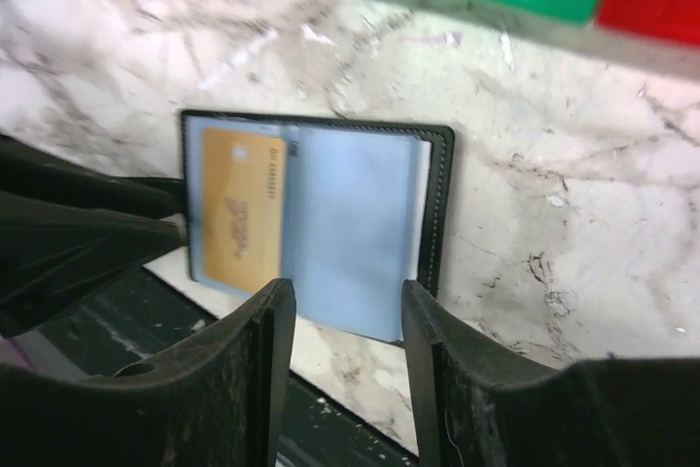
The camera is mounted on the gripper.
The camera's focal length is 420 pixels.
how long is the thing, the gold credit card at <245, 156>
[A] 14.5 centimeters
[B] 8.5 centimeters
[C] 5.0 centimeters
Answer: [B] 8.5 centimeters
